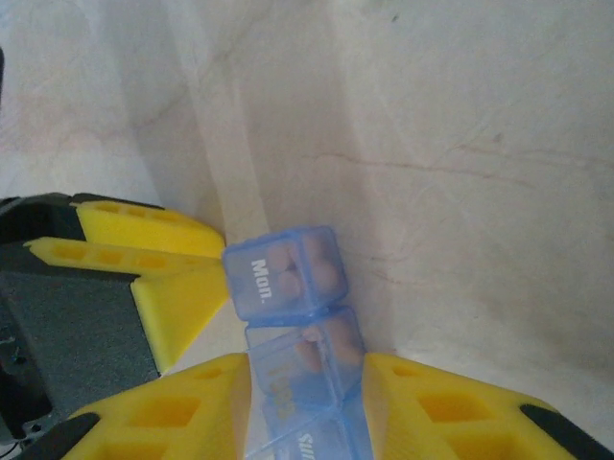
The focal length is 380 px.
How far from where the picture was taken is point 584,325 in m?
0.091

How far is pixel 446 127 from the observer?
0.104 m

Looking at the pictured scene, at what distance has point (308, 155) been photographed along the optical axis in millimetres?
136

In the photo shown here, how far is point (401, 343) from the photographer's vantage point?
0.406 ft

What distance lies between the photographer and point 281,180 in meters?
0.146

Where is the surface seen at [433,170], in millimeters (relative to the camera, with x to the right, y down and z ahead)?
(38, -18, 109)

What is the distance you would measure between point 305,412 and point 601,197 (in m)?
0.100

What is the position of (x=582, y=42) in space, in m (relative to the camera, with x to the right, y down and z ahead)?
(0.062, -0.042, 0.083)

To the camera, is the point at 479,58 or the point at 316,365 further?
the point at 316,365

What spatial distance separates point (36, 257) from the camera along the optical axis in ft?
0.354

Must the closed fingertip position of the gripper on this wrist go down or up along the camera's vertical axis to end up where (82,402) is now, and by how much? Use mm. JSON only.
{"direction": "down", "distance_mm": 19}

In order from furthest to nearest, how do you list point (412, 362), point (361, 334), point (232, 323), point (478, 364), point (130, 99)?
point (130, 99)
point (232, 323)
point (361, 334)
point (478, 364)
point (412, 362)

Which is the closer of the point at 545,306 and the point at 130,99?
the point at 545,306

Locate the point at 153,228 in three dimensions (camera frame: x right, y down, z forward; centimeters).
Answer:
(-6.3, -0.1, 15.9)

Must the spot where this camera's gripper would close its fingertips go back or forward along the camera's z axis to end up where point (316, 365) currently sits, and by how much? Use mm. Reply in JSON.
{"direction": "forward", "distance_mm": 25}

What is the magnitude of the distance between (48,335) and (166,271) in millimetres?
36

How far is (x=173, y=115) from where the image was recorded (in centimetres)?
18.5

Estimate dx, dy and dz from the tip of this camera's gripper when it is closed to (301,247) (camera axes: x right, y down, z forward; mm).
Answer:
(-2, -30, 24)

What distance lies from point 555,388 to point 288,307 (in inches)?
3.00

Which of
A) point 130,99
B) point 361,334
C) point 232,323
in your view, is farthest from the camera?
point 130,99

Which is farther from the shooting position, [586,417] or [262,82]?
[262,82]

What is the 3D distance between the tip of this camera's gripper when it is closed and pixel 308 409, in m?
0.034

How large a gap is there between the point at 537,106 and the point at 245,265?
95mm

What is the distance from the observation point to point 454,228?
0.107m

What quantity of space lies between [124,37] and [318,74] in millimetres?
138

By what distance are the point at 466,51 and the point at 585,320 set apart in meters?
0.074

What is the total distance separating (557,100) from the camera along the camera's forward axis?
8.7 cm
